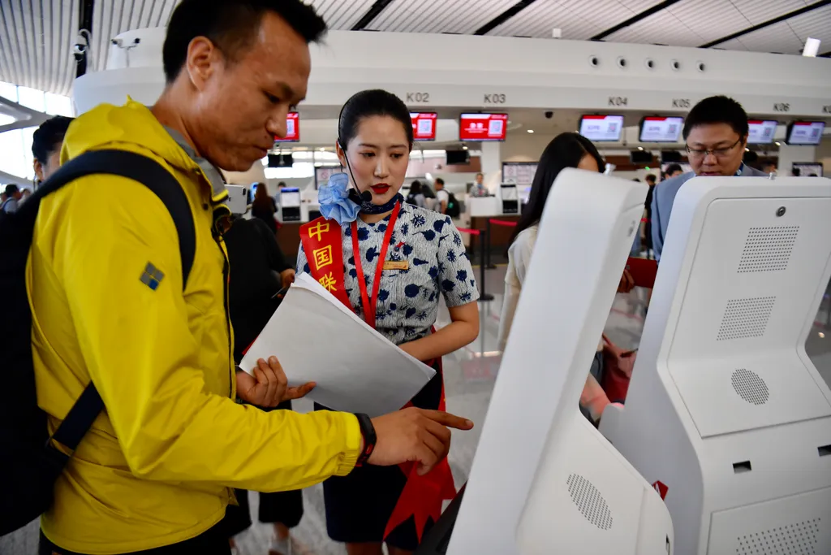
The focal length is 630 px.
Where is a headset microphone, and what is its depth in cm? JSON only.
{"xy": [354, 189], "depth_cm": 122.0}
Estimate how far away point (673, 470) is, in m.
0.938
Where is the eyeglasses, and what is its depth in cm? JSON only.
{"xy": [712, 151], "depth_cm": 185.6}
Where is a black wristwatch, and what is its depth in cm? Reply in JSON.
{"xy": [367, 437], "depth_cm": 78.3}
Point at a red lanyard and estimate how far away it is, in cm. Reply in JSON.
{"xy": [378, 270], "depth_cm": 119.8}
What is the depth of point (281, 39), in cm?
80.3
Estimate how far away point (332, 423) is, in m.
0.770
